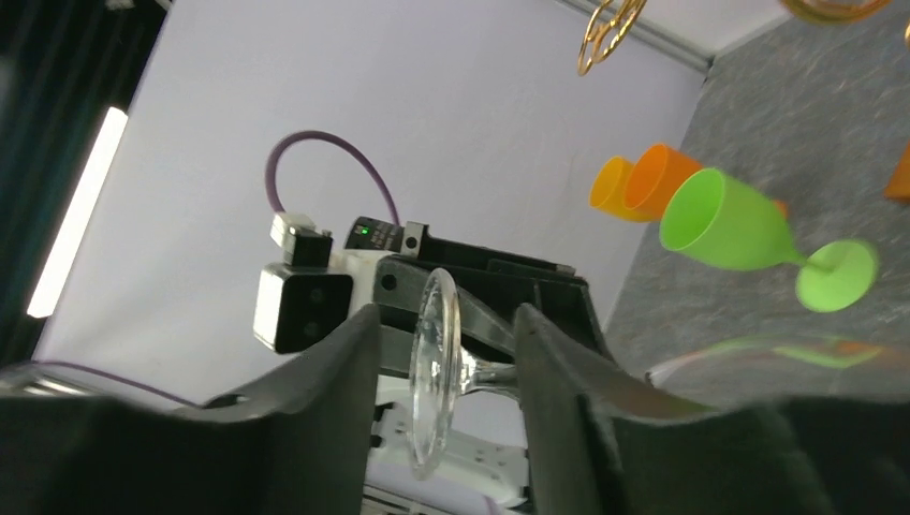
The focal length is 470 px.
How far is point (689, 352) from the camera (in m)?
0.604
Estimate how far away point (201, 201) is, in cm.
82.9
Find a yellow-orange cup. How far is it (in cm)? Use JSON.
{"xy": [607, 204], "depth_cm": 63.6}
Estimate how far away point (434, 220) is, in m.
0.876
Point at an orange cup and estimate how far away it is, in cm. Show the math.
Position in the image: (664, 166)
Endpoints: (632, 209), (679, 152)
Apparent size = √((679 - 632)² + (209 - 152)²) = 74 px
True size ≈ 8.3 cm
Depth = focal length · true size / apparent size = 470 · 8.3 / 74 = 52.7 cm
